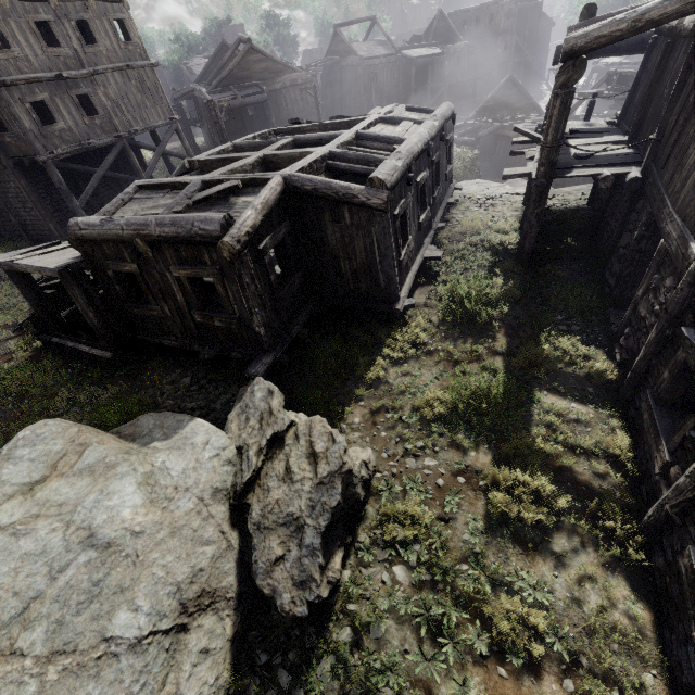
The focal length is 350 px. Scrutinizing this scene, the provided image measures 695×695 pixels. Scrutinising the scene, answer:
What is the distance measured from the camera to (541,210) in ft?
30.5

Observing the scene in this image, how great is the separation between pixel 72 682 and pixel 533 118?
4034 centimetres

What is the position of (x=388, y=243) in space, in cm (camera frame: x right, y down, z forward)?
(92, -235, 786)

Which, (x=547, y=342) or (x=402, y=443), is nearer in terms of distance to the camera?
(x=402, y=443)

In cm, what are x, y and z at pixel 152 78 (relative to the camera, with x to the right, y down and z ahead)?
(-1174, -1618, 2092)

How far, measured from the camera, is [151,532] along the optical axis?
442cm

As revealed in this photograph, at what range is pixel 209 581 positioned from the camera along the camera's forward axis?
4.46 m

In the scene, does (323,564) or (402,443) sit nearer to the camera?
(323,564)

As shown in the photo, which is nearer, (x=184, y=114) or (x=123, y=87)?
(x=123, y=87)

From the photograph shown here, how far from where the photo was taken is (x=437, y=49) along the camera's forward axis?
3847 centimetres

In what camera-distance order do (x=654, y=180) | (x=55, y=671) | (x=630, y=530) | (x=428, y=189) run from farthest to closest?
(x=428, y=189)
(x=654, y=180)
(x=630, y=530)
(x=55, y=671)

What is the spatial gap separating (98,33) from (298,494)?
25648 millimetres

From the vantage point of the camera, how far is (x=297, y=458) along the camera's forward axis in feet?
16.5

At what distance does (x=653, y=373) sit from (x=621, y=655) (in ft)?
12.7

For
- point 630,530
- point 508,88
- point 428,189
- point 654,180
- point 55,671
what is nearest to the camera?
point 55,671

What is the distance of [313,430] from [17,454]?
4038 mm

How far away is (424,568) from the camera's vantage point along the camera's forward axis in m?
4.75

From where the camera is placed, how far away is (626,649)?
12.9 feet

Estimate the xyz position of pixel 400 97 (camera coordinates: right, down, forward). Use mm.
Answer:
(6138, -29173, 40500)

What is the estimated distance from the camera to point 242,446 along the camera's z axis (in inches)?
224

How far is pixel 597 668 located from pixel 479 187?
17192 millimetres

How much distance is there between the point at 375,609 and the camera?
14.9 feet

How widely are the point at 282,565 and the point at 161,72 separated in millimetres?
63572
